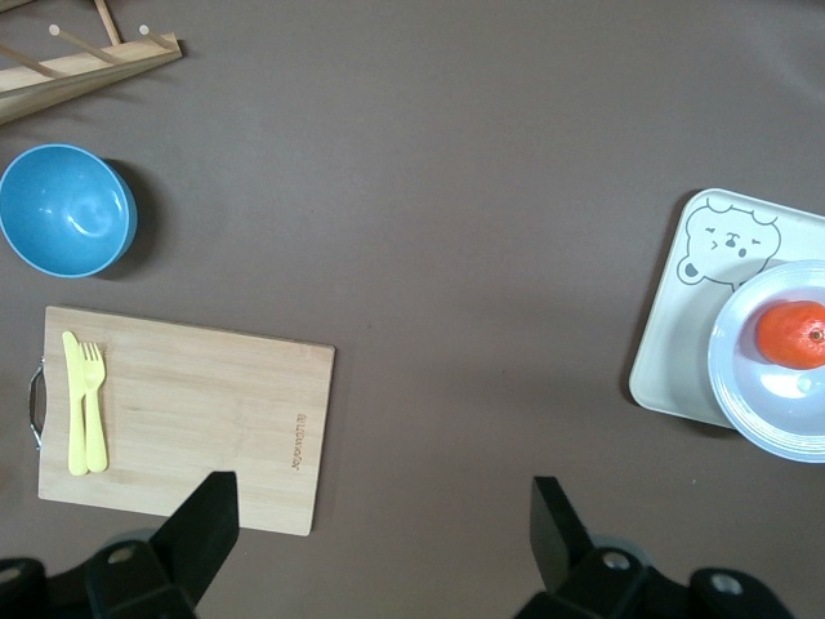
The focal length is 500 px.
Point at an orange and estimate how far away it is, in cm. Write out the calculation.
Location: (792, 328)
Edges: (790, 302), (790, 366)
Size in pixels = 366 - 302 = 64 px
Real size ~ 7.4 cm
Distance from the camera = focal length * real size / size in pixels = 500 * 7.4 / 64 = 57.8 cm
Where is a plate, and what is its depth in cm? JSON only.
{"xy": [771, 402], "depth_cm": 61.1}
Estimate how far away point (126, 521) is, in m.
0.61
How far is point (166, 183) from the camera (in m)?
0.56
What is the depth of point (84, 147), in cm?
55.3
